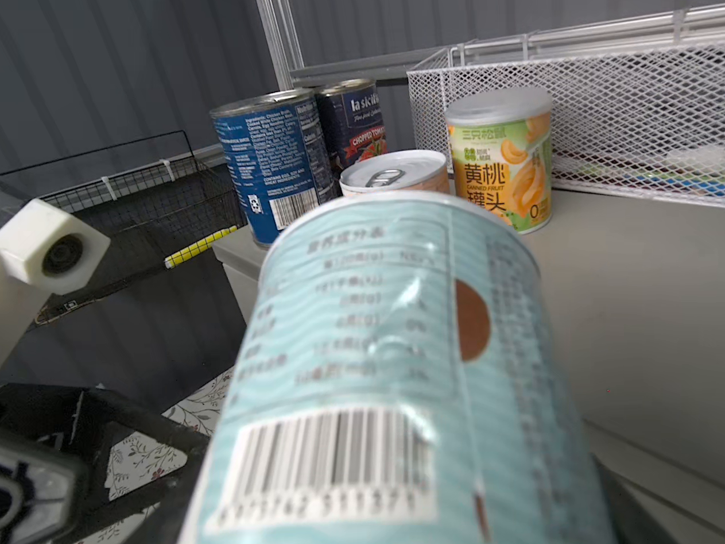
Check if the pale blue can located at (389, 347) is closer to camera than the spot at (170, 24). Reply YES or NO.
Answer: YES
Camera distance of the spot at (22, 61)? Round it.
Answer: 56 cm
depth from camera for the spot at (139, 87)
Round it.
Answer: 65 cm
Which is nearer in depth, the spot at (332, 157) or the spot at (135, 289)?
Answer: The spot at (332, 157)
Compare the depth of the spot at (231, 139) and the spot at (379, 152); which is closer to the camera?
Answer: The spot at (231, 139)
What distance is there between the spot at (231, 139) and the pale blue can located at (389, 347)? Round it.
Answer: 28 cm
